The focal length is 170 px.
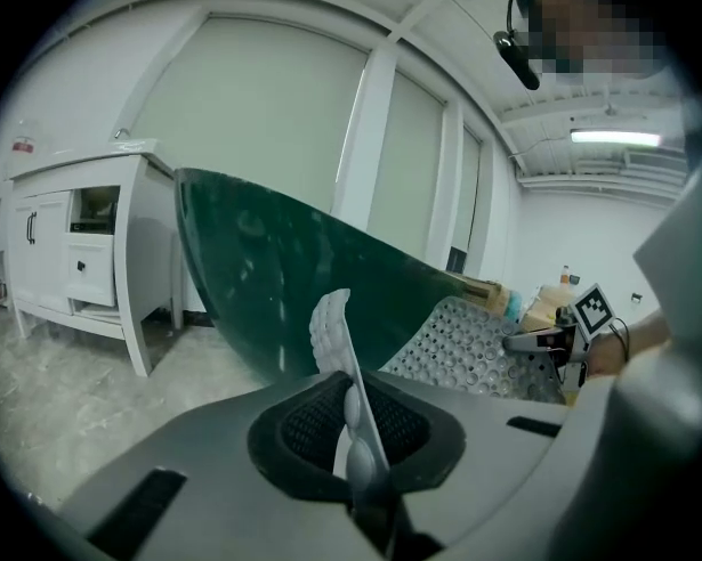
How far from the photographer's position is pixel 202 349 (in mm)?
618

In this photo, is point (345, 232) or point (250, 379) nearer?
point (345, 232)

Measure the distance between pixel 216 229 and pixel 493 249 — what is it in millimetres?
2688

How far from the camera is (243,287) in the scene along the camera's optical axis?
301 millimetres

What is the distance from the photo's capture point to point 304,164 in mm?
983

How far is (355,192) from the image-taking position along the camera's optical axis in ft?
3.391

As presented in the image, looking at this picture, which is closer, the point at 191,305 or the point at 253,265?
the point at 253,265

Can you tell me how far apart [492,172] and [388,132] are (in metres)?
1.604

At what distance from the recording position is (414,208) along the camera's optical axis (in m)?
1.432

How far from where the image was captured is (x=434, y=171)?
4.757ft

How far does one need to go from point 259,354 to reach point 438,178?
196.1 cm

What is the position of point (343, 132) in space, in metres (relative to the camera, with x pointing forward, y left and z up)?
(1.029, 0.053, 1.076)

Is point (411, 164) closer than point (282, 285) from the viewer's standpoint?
No

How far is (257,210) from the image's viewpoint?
0.815 ft

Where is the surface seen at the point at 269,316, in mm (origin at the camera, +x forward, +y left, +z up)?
(328, 166, -74)

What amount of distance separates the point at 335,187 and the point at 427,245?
1011 millimetres

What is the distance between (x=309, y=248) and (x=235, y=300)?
19.0 cm

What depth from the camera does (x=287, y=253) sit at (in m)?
0.292

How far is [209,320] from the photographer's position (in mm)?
798

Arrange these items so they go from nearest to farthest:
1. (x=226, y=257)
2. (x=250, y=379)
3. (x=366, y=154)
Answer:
1. (x=226, y=257)
2. (x=250, y=379)
3. (x=366, y=154)

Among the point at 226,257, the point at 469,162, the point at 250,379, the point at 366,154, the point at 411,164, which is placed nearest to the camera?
the point at 226,257

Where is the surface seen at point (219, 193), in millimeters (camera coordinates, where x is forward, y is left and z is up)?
(226, 217, 146)

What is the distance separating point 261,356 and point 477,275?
230.7 cm
